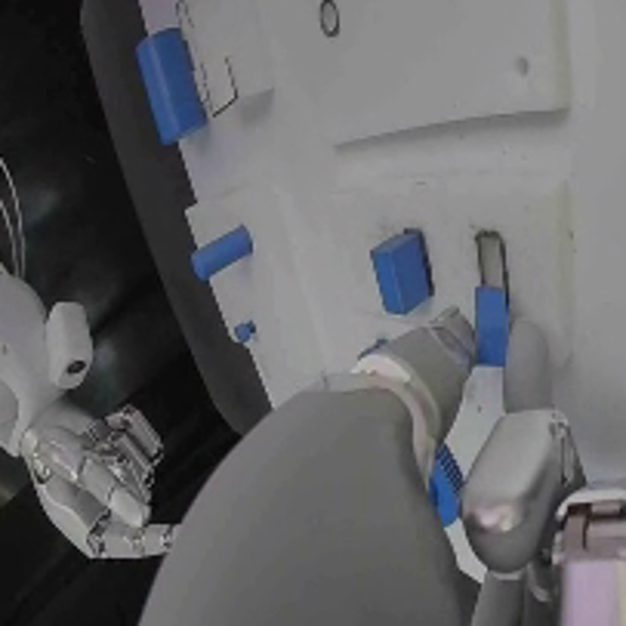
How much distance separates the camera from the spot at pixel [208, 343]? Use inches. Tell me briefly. From the viewpoint of this photo, the spot at pixel [208, 343] is 20.0 inches away.
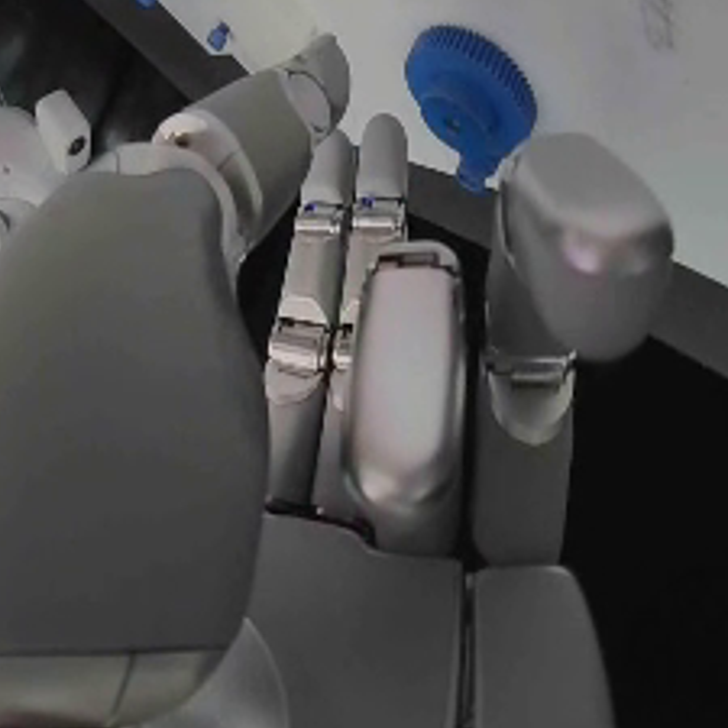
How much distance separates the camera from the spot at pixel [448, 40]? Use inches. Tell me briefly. From the viewpoint of this photo, the spot at pixel [448, 40] is 5.9 inches away.
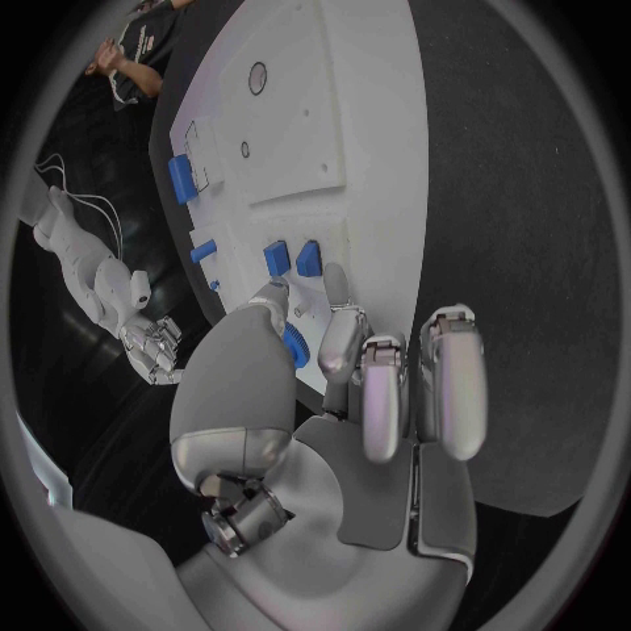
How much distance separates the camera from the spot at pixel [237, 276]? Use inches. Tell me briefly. From the viewpoint of this photo, the spot at pixel [237, 276] is 9.1 inches away.
